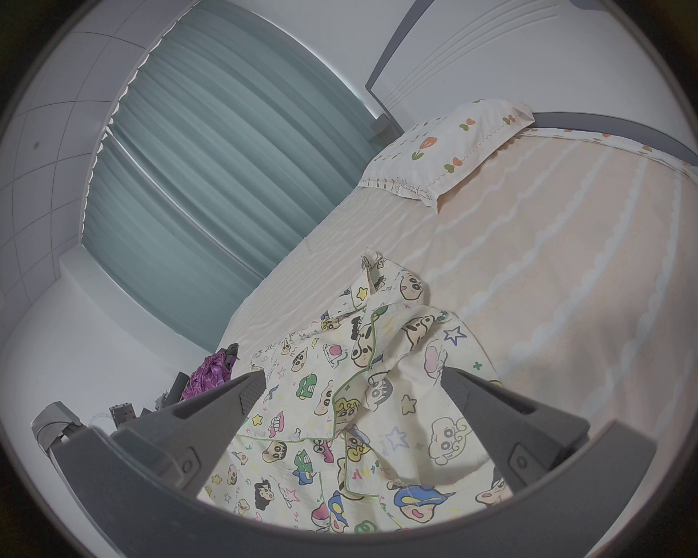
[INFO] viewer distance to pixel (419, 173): 14.4 inches
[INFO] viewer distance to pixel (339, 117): 45.4 inches
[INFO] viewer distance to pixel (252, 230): 58.2 inches
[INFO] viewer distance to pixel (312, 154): 49.5 inches
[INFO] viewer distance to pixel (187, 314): 71.6 inches
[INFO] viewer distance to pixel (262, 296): 41.4 inches
